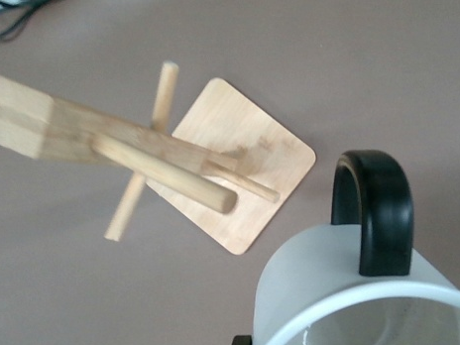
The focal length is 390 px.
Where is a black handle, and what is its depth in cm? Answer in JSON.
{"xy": [371, 189], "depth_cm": 11.9}
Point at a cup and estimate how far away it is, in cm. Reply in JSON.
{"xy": [360, 271], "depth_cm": 12.4}
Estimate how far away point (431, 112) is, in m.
0.445
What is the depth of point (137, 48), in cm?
47.9
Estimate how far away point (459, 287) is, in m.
0.460
